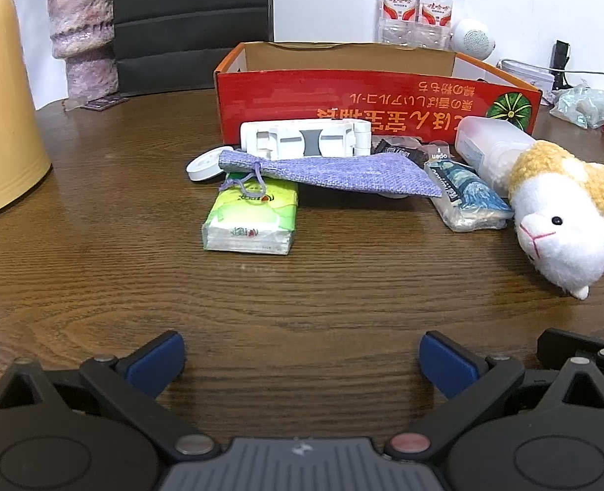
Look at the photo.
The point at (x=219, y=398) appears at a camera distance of 0.136 m.
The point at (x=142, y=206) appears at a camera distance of 0.247 m.
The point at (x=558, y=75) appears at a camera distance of 0.557 m.
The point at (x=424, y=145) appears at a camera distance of 0.318 m.
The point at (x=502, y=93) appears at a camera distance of 0.296 m.
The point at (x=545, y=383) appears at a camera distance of 0.076 m.
